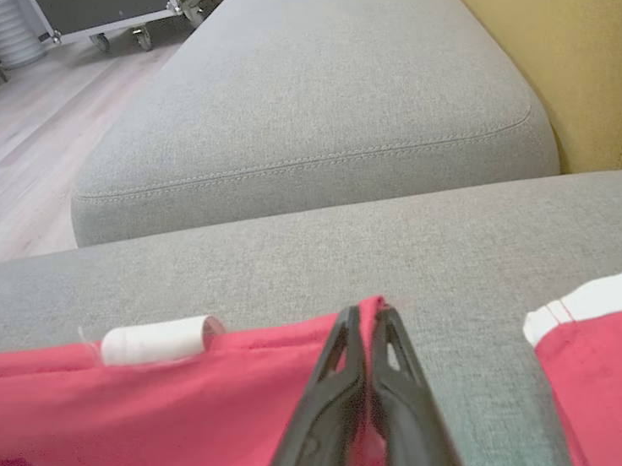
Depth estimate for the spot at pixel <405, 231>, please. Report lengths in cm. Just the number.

25.1

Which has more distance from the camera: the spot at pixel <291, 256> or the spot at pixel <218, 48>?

spot at pixel <218, 48>

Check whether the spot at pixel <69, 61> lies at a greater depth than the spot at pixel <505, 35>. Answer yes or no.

Yes.

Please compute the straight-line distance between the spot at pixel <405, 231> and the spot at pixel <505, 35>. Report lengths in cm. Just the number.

50.8

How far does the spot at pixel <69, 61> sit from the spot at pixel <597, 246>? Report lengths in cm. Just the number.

310.5

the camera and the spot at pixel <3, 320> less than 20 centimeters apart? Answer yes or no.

No.

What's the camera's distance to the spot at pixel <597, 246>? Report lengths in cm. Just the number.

20.5

